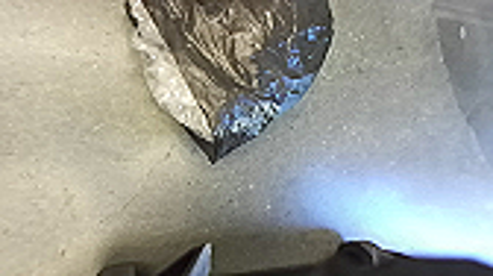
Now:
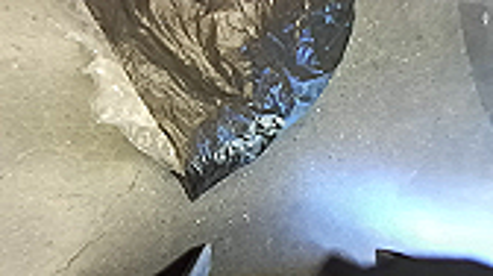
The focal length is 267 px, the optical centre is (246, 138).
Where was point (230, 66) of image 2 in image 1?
[243, 68]
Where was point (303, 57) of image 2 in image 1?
[292, 63]
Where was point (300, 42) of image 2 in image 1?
[290, 53]
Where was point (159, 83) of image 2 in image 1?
[200, 78]
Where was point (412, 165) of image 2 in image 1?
[392, 156]
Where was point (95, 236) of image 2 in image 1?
[141, 190]
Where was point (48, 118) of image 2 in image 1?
[114, 103]
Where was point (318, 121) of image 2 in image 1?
[311, 115]
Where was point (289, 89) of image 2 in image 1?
[281, 84]
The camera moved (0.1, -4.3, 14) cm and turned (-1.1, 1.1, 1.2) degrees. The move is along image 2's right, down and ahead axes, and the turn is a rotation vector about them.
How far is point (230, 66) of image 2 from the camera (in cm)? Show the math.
In image 1: (243, 68)
Lens distortion: small
Corrected for the turn = (243, 68) rotated by (1.1, -1.1, -1.2) degrees = (236, 63)
Disparity in x = 236 - 230 = 6 px, too small to triangulate
Depth by eye: about 25.5 cm
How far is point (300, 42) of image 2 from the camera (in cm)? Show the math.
In image 1: (290, 53)
Lens distortion: small
Corrected for the turn = (290, 53) rotated by (1.1, -1.1, -1.2) degrees = (283, 47)
Disparity in x = 283 - 300 = -17 px
Pixels from centre = 283 - 246 = 37 px
Depth = (focal length * move right - pixels from centre * move ahead) / disparity = (267 * 0.1 - 37 * 14) / (-17) = (26.7 - 518) / (-17) = -491.3 / (-17) = 28.9 cm
